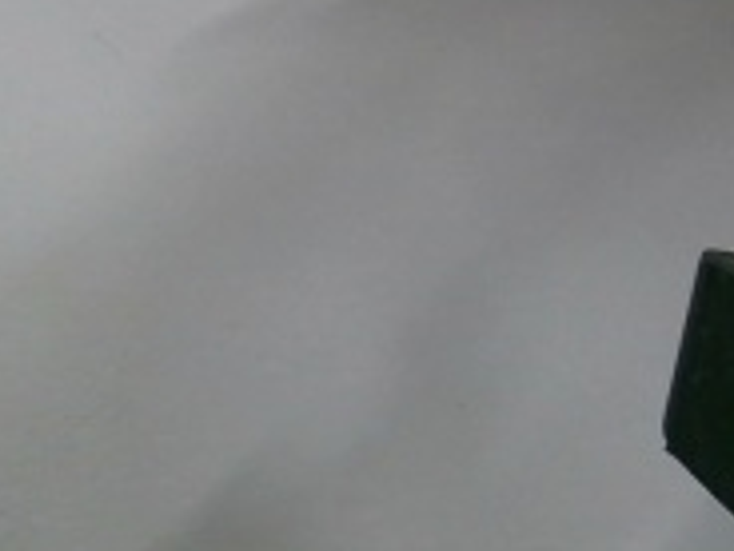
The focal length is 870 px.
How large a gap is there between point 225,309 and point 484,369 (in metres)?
0.05

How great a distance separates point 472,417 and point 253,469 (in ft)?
0.14

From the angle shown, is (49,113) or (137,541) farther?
(49,113)

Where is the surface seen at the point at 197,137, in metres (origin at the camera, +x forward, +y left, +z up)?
(0.197, 0.039, 0.032)

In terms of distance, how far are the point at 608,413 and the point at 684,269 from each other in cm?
3.9

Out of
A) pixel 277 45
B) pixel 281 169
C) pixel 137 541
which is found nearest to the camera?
pixel 137 541

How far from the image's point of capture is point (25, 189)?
18.4 centimetres

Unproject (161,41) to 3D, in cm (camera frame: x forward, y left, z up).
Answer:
(21.4, 5.2, 5.8)

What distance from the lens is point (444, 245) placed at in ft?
0.61

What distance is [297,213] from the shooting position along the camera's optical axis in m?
0.19

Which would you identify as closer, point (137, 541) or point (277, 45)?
point (137, 541)

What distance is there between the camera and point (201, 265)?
0.580 feet

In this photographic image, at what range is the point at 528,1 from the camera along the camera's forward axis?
9.18 inches

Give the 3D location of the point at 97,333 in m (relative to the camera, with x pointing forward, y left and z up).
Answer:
(0.165, 0.053, -0.011)

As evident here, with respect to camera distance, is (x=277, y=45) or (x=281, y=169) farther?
(x=277, y=45)

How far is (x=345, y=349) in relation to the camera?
0.17 m

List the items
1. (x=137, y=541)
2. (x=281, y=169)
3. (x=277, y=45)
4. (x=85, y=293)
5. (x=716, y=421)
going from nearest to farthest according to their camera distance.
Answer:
1. (x=716, y=421)
2. (x=137, y=541)
3. (x=85, y=293)
4. (x=281, y=169)
5. (x=277, y=45)

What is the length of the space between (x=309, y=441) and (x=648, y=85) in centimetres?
12.3

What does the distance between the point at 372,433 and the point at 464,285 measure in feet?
0.13

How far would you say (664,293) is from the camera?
0.601 feet

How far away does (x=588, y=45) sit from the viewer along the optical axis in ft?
0.74

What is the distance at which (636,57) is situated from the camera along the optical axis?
223 mm

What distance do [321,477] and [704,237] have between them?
9.7 centimetres
